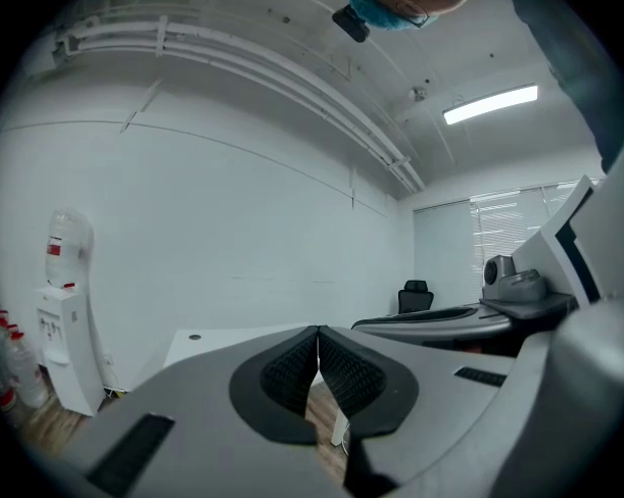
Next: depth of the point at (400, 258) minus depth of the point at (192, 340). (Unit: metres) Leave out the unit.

1.8

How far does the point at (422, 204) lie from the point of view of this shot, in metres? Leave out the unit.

2.2

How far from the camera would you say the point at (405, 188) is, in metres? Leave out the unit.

2.5

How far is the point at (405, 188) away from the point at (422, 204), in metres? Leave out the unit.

0.5

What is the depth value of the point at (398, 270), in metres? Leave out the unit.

2.4

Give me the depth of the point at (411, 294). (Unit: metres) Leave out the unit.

1.9

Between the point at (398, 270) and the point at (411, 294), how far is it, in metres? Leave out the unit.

0.5

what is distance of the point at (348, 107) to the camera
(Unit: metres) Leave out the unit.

1.1

